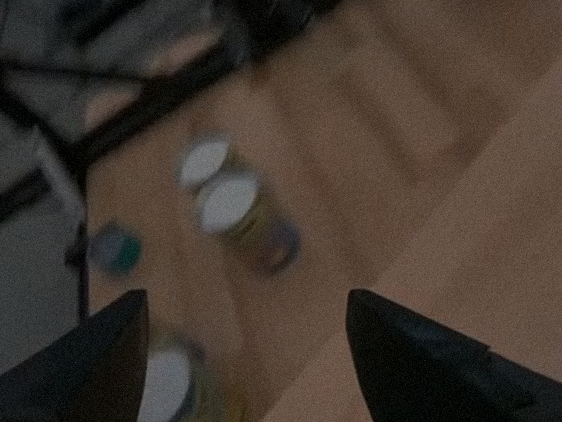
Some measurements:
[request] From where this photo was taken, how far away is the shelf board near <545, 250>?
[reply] From the lens, the shelf board near <545, 250> is about 10.4 inches away.
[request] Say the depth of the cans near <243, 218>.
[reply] The cans near <243, 218> are at a depth of 17.1 inches.
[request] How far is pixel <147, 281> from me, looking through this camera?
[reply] The camera sees pixel <147, 281> at a depth of 22.6 inches.
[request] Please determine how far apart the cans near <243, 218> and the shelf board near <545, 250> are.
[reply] The shelf board near <545, 250> lies at a distance from the cans near <243, 218> of about 9.3 inches.
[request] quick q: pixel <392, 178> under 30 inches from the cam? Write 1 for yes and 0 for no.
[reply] 1
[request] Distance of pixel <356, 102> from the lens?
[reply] Pixel <356, 102> has a depth from the camera of 23.2 inches.
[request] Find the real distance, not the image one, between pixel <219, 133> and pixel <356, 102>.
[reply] A straight line from pixel <219, 133> to pixel <356, 102> would be 7.5 inches long.
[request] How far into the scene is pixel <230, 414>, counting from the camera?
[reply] Measured from the camera, pixel <230, 414> is 16.3 inches away.
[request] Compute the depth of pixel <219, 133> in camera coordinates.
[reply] The distance from the camera to pixel <219, 133> comes out to 26.4 inches.
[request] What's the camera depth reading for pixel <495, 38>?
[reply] The distance between the lens and pixel <495, 38> is 21.7 inches.
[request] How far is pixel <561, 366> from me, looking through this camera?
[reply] Pixel <561, 366> appears at a camera distance of 9.3 inches.
